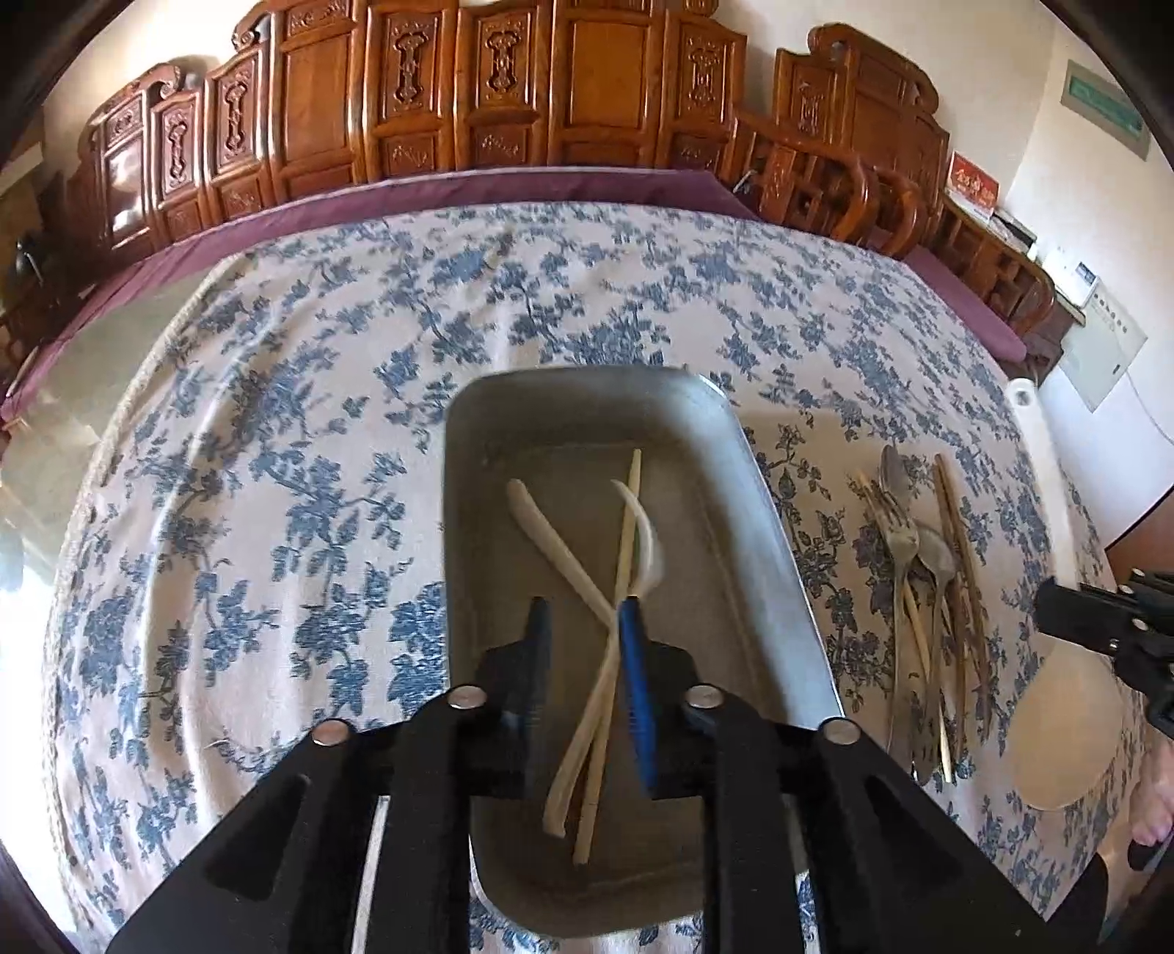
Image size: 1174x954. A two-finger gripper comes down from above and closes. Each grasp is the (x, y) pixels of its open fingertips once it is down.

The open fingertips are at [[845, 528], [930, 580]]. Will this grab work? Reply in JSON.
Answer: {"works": true}

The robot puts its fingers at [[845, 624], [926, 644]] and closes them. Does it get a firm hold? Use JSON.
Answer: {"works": false, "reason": "misses"}

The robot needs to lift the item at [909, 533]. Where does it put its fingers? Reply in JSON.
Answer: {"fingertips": [[849, 548], [927, 528]]}

